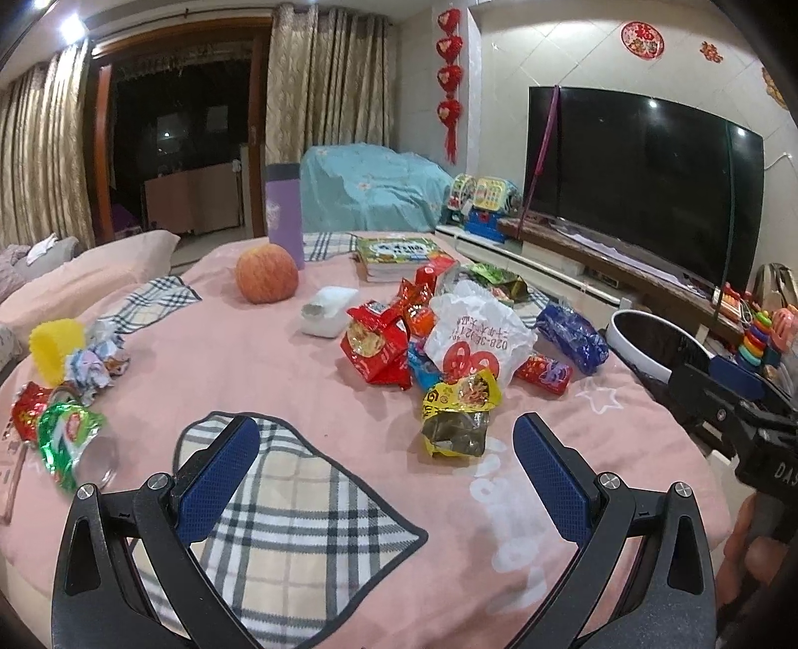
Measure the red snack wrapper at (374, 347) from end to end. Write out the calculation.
True size ~ 7.7 cm
Edge pixels: (372, 300), (376, 384)
Size in the image = sqrt((376 - 372)**2 + (384 - 300)**2) = 84 px
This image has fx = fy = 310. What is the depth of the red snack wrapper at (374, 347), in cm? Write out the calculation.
Distance from the camera = focal length * true size / size in the image = 310 * 7.7 / 84 = 28.4 cm
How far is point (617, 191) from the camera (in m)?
0.94
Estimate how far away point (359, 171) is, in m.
1.81
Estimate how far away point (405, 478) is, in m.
0.19
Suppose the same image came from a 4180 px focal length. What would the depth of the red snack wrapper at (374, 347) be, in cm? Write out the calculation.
Distance from the camera = focal length * true size / size in the image = 4180 * 7.7 / 84 = 383.2 cm
